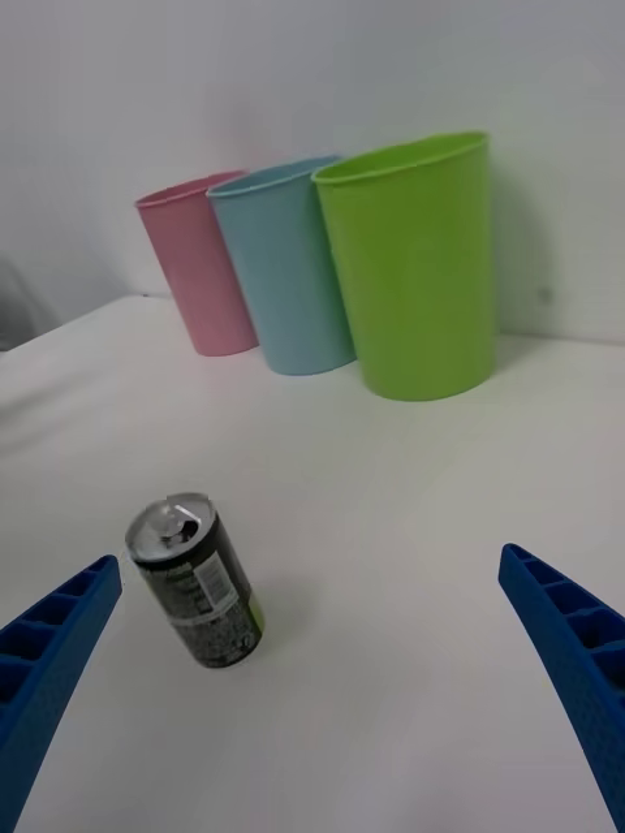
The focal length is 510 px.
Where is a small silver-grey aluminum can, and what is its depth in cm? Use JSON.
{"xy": [195, 581], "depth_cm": 27.8}
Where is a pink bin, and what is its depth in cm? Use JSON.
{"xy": [202, 262], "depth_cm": 66.6}
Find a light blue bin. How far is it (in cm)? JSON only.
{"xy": [289, 268], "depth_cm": 56.0}
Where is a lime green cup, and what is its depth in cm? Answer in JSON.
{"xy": [414, 262], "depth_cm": 44.6}
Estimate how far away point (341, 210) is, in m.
0.449
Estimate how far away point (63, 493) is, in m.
0.536
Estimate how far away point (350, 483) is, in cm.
44.1
